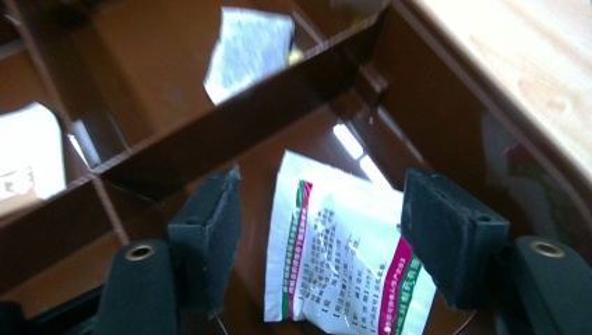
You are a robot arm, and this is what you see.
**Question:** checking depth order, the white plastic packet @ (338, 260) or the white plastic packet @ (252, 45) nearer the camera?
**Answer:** the white plastic packet @ (338, 260)

